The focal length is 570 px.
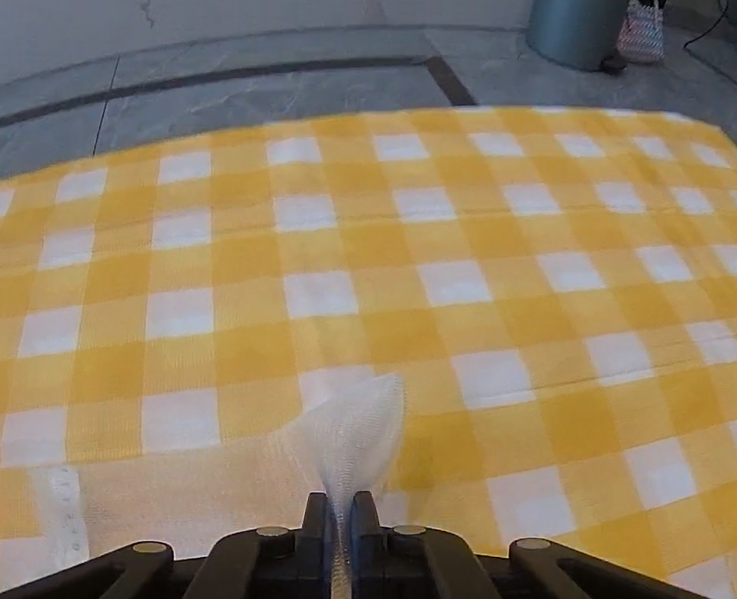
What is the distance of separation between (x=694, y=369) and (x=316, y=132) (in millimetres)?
255

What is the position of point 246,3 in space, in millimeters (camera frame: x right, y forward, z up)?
(-290, 1257, 746)

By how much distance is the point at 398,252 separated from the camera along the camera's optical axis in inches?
11.02

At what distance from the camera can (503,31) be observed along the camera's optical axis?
57.15 inches

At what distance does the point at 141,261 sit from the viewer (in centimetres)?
26.8

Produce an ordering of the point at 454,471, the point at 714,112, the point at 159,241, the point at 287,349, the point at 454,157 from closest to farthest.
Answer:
the point at 454,471 < the point at 287,349 < the point at 159,241 < the point at 454,157 < the point at 714,112

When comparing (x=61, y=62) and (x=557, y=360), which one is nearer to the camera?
(x=557, y=360)

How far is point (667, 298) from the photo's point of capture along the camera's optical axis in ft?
0.91

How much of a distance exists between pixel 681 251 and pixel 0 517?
14.68 inches

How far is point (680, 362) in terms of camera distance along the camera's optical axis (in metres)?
0.25

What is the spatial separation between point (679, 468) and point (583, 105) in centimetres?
119.4

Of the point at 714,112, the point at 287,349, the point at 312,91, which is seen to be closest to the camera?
the point at 287,349

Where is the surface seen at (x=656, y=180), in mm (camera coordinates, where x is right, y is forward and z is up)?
(195, 346, 86)

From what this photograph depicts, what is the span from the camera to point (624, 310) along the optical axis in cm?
26.7

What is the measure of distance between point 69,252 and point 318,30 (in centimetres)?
127.6

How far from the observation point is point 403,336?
246 millimetres

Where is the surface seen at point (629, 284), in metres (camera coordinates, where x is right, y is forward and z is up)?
(0.138, 0.280, 0.011)

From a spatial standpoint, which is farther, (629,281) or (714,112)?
(714,112)

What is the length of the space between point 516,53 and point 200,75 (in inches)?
31.14

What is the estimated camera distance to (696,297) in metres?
0.28

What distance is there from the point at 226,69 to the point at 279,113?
246 millimetres

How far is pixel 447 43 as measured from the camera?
4.437ft

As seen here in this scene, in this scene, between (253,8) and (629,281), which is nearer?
(629,281)
